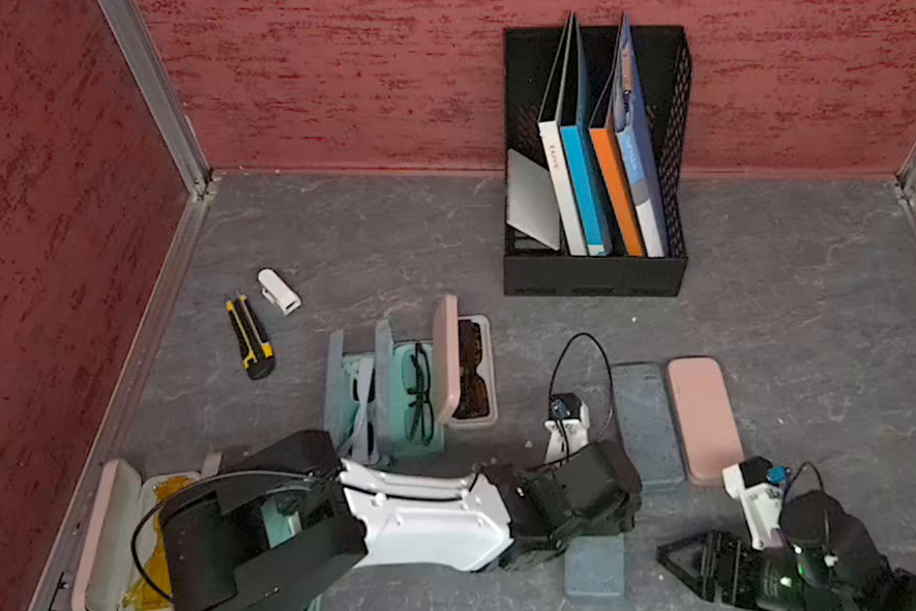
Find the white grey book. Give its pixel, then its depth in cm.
(573, 233), 100.0 cm
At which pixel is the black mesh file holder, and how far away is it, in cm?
(527, 271), 104.1 cm
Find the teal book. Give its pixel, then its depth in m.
(595, 207), 0.963 m
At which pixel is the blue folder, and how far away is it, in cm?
(648, 201), 94.6 cm
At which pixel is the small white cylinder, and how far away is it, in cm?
(273, 289), 105.2 cm
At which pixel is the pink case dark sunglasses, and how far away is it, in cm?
(464, 366), 99.2 cm
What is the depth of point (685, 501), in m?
0.890
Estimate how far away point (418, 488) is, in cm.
55.2
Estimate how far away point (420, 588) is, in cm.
82.8
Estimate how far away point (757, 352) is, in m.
1.029
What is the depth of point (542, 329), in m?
1.043
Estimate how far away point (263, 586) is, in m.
0.446
